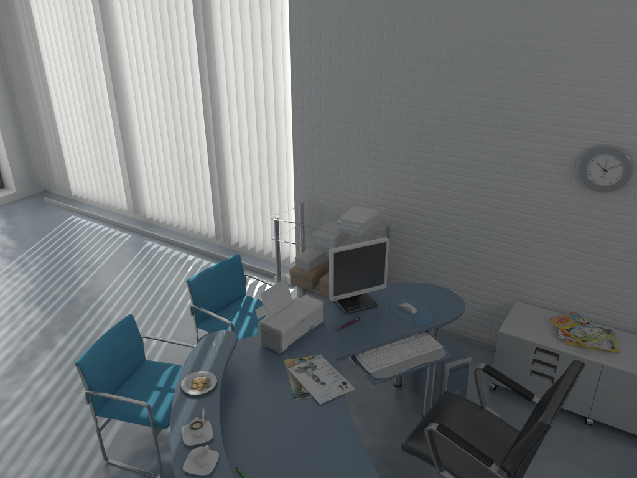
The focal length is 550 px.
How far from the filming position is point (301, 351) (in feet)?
9.57

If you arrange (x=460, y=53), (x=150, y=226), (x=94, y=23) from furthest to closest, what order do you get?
(x=150, y=226)
(x=94, y=23)
(x=460, y=53)

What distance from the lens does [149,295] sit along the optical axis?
4865 mm

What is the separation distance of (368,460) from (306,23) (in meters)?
3.03

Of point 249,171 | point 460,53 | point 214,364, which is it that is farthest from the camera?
point 249,171

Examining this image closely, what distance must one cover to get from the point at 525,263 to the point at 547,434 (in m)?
1.10

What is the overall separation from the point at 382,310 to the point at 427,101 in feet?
4.82

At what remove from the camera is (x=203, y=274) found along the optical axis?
381 centimetres

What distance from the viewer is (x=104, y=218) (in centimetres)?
631

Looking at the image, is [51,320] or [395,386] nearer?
[395,386]

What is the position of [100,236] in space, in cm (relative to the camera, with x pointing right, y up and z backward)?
(-236, 3, -597)

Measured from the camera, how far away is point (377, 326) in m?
3.12

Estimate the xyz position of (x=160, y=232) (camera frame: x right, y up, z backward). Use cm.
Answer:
(-173, 7, -604)

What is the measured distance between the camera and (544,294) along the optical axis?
12.4ft

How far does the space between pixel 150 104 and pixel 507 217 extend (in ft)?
11.4

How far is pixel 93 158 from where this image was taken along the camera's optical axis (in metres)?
6.15

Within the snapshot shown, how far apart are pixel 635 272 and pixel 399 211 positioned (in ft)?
5.25

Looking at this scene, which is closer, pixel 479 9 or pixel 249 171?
pixel 479 9

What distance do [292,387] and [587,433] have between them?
1981mm

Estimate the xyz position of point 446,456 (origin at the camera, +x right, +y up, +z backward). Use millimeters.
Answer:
(621, -1056, -2678)

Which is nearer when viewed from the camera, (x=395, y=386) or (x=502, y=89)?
(x=502, y=89)

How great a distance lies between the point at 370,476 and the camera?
2193 mm

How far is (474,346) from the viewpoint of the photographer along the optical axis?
4171mm
